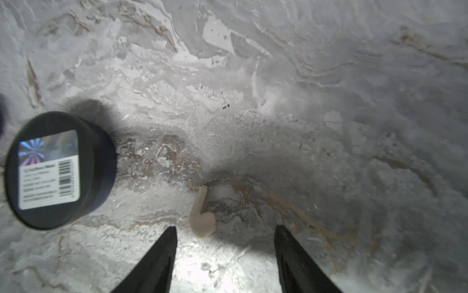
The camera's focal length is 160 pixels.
Prompt: Do I correct left or right to get aligned with the round black tin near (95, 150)?
Response: left

Prompt: Is the label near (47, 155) inside 5.9 centimetres of the manipulator's finger tips? Write 1 for yes and 0 for no.
Response: 0

Prompt: Is the round black tin higher or lower than the gripper's aim point in the wrist camera, and by what distance, in centimetres? Digits only. Use signs: + is up.
Response: +3.0

Prompt: how far till the fingertips are even with the round black tin
Measure in centimetres. Digits only.
Response: 4.1

